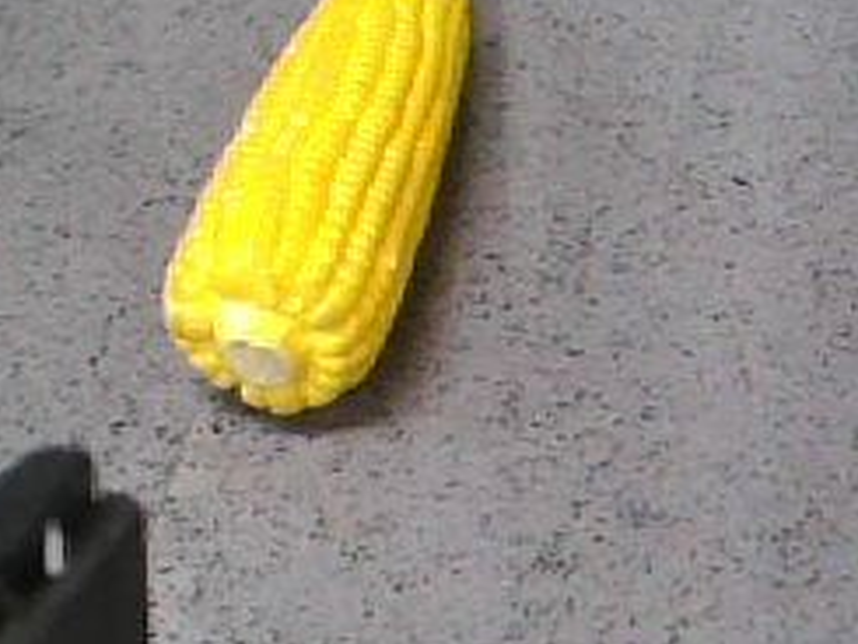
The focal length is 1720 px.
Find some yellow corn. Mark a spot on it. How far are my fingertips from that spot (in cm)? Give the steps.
Where the fingertips would meet: at (562, 558), depth ≈ 11.7 cm
Yellow corn: at (285, 285), depth ≈ 36.5 cm
Ahead = object depth - fingertip depth = 36.5 - 11.7 = 24.8 cm
Right of the fingertips ≈ -5.2 cm
Down from the fingertips ≈ 1.0 cm
Total distance = √(ahead² + right² + down²) = √(24.8² + (-5.2)² + 1.0²) = 25.4 cm
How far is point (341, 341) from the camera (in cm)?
36.9
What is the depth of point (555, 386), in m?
0.398
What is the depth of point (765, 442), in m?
0.384
